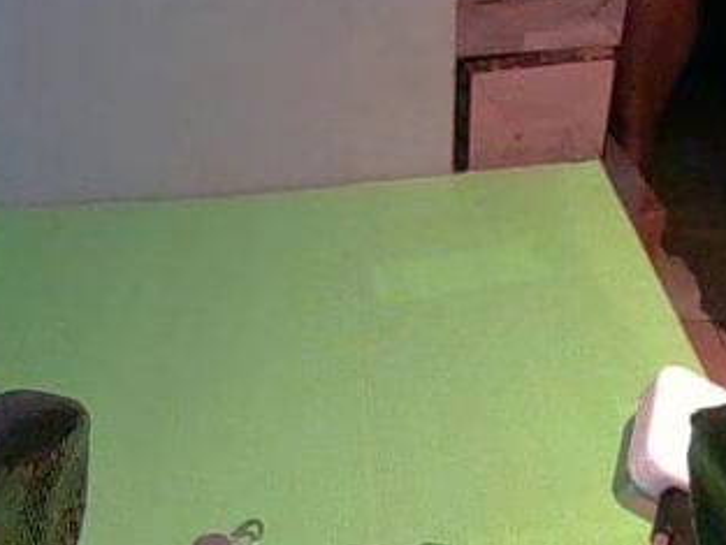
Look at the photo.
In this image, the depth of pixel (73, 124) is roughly 58 centimeters.
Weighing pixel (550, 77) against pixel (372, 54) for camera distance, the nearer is pixel (372, 54).
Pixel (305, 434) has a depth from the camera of 43 centimeters.
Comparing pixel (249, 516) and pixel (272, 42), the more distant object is pixel (272, 42).
